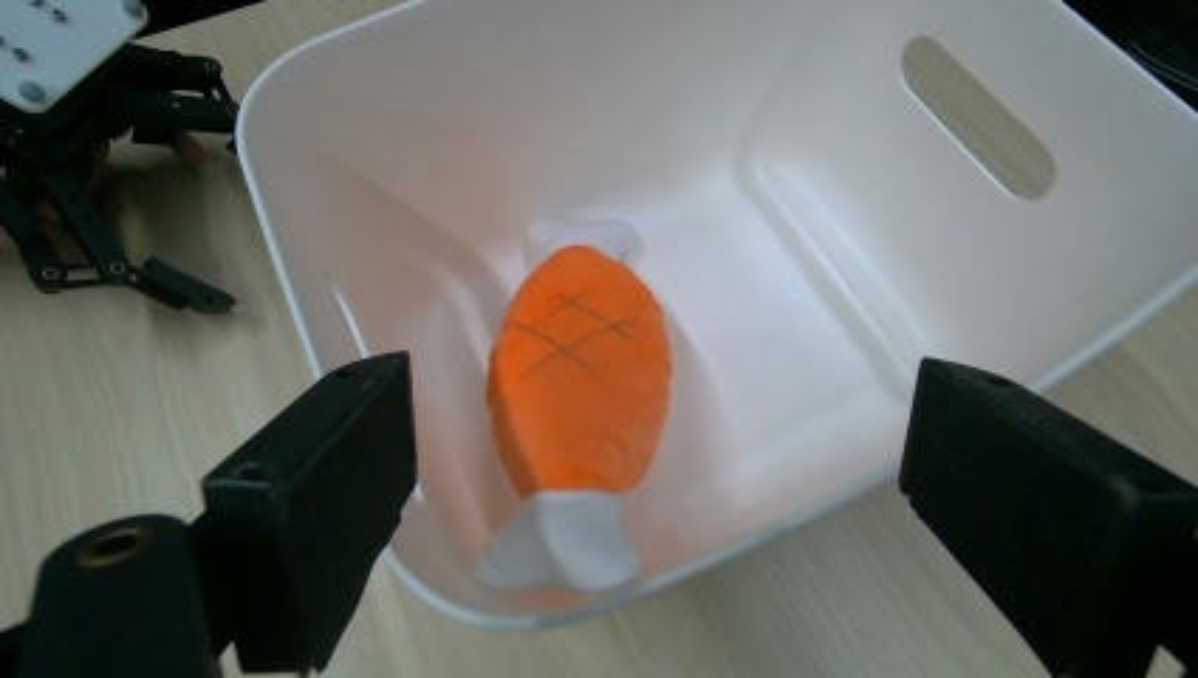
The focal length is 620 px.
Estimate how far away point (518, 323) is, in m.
0.248
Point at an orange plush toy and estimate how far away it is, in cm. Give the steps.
Pixel: (580, 354)
Endpoints: (489, 402), (664, 410)
Span in pixels = √((664 - 489)² + (410 - 402)²) = 175 px
Physical span ≈ 6.5 cm
Depth = focal length × physical span / span in pixels = 620 × 6.5 / 175 = 23.0 cm
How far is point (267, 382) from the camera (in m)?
0.297
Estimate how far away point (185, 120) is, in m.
0.299
